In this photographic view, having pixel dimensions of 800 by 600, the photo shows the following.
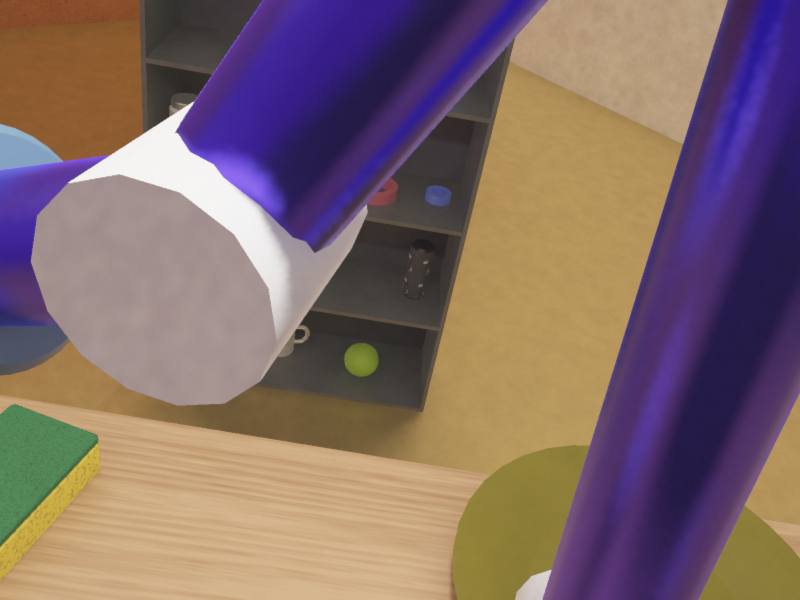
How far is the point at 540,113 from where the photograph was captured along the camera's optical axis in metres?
3.60

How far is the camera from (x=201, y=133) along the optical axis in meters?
0.15

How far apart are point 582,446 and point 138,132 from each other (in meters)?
2.53

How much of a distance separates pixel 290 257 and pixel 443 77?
4.6 cm

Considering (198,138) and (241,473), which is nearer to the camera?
(198,138)

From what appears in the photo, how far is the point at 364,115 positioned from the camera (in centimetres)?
14.1

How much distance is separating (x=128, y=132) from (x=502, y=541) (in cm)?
257.5

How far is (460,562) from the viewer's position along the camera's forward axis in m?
0.50

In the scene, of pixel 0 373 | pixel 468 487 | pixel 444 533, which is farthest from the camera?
pixel 468 487

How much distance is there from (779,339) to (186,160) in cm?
12.5

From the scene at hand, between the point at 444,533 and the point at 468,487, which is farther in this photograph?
the point at 468,487

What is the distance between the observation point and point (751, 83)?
0.14 m

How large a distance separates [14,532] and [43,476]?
0.04 m

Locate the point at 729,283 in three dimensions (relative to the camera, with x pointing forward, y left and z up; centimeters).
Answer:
(15.7, -6.6, 0.3)

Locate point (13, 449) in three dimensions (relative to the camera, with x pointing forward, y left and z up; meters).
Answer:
(0.503, 0.249, -0.097)

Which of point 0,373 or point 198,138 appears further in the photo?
point 0,373

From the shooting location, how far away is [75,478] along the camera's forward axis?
0.51 metres

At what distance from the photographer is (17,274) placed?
18.2 cm

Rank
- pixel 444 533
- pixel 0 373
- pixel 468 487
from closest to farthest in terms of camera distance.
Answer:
pixel 0 373 → pixel 444 533 → pixel 468 487

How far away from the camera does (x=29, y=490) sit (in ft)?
1.57

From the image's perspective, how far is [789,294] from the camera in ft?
0.51

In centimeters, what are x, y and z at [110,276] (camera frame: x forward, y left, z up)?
(15.6, 5.8, 0.5)
